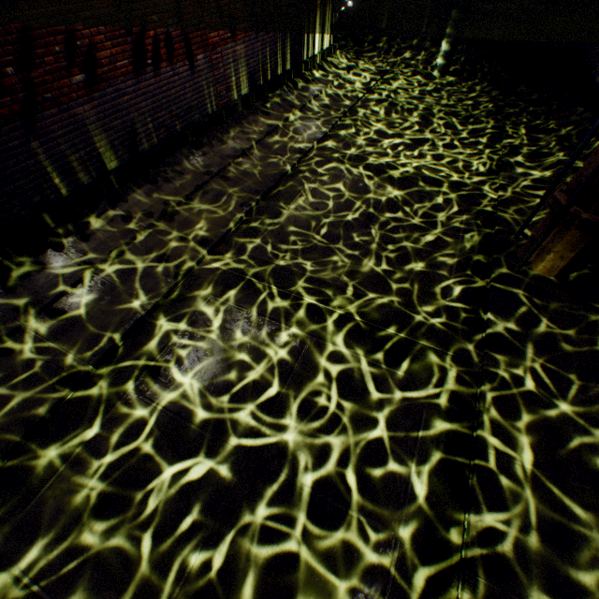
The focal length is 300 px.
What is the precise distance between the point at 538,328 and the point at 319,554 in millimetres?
4444

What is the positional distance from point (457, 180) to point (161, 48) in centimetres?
736

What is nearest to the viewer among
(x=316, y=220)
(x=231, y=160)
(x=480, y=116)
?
(x=316, y=220)

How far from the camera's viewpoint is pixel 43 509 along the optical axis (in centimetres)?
332

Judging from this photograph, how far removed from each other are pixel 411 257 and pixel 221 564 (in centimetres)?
564

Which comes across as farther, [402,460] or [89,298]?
[89,298]

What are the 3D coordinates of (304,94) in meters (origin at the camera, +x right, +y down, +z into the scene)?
(0.18, -7.07, 10.35)

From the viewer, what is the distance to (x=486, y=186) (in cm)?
761

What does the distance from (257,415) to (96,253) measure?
12.9 ft

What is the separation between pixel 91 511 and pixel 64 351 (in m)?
2.14

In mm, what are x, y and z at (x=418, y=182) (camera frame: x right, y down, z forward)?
(3063, -3015, 7688)

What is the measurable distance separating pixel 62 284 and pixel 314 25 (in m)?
12.5

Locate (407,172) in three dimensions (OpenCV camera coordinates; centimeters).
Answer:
(288, -338, 798)

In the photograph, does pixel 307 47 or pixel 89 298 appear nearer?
pixel 89 298

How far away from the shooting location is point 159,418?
13.2 ft

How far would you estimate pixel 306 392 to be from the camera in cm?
430

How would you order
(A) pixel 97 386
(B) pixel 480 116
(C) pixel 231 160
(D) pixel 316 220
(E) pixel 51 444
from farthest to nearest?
(B) pixel 480 116 → (C) pixel 231 160 → (D) pixel 316 220 → (A) pixel 97 386 → (E) pixel 51 444

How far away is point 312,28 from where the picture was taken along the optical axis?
35.9 ft

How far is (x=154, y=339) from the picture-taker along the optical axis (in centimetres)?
461

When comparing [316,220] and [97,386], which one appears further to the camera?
[316,220]

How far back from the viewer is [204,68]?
7156mm

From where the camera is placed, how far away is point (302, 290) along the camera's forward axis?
5.29m

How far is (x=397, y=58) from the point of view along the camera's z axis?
576 inches
